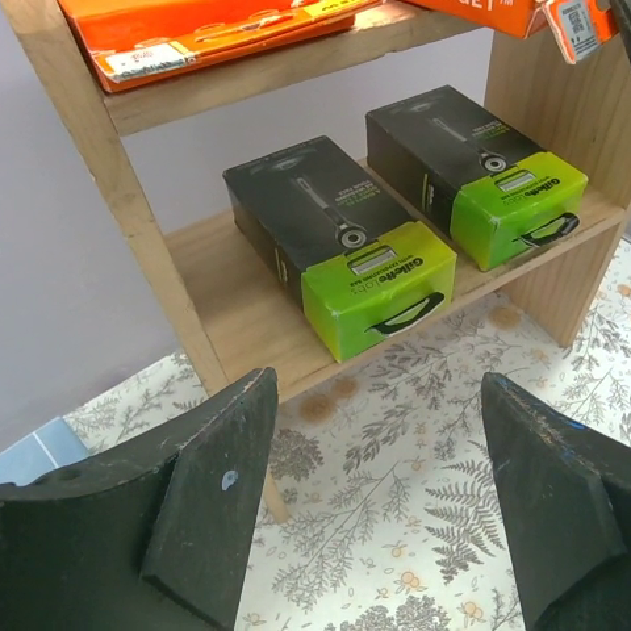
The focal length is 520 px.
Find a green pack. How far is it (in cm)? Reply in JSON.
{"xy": [500, 193], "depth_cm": 39.7}
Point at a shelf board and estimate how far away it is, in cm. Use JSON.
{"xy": [391, 26], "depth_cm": 21.3}
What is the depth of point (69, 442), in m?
0.548
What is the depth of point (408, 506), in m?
0.511
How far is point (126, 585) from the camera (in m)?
0.066
